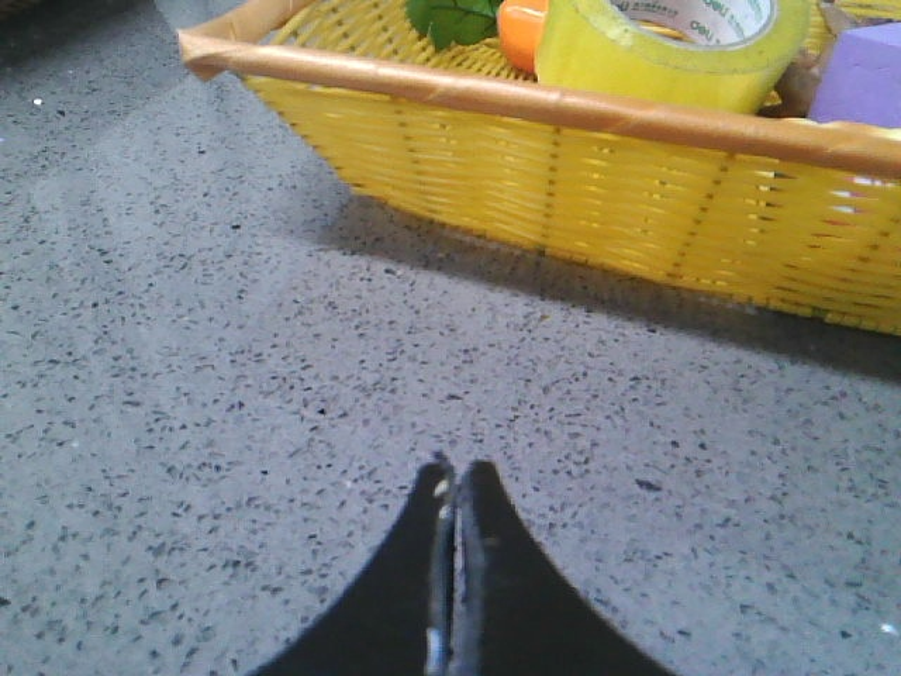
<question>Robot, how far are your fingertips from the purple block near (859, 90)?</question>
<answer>271 millimetres</answer>
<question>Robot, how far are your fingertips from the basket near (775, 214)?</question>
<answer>126 millimetres</answer>
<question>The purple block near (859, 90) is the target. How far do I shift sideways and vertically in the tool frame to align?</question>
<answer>170 millimetres to the right, 60 millimetres up</answer>
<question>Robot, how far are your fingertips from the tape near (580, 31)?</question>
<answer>225 millimetres</answer>
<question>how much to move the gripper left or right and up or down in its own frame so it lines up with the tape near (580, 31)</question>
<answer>52 millimetres to the right, 83 millimetres up</answer>
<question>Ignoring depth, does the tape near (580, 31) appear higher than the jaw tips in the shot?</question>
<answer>yes</answer>
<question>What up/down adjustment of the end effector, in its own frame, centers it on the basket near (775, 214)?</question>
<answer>33 millimetres up</answer>
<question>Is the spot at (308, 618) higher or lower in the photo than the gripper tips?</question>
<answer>lower</answer>
